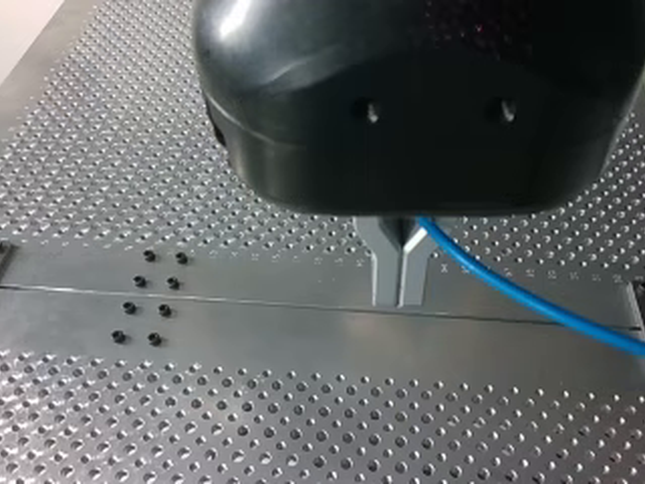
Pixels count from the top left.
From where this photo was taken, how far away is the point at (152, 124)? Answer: 72.2 centimetres
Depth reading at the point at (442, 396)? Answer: 48.0 centimetres
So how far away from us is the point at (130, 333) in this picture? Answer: 52.7 centimetres
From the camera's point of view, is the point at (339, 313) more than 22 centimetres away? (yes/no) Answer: yes
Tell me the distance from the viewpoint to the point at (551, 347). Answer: 50.8 centimetres
